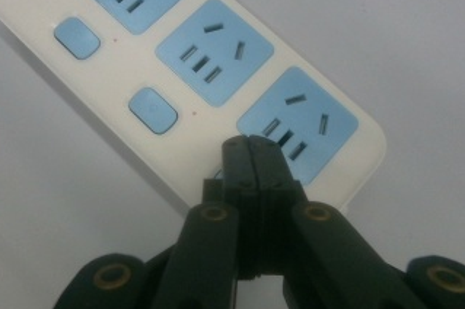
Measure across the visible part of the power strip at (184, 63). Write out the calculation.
Actual size ≈ 7.0 cm
Endpoints: (120, 137), (237, 3)
Size in the image = √((237 - 120)² + (137 - 3)²) = 178 px
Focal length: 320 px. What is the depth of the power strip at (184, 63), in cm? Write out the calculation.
Distance = focal length × actual size / size in the image = 320 × 7.0 / 178 = 12.6 cm
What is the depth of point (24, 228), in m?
0.134
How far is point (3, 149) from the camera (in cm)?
14.0
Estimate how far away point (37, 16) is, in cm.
12.3
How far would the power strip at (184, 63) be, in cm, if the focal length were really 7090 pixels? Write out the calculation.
Distance = focal length × actual size / size in the image = 7090 × 7.0 / 178 = 278.8 cm
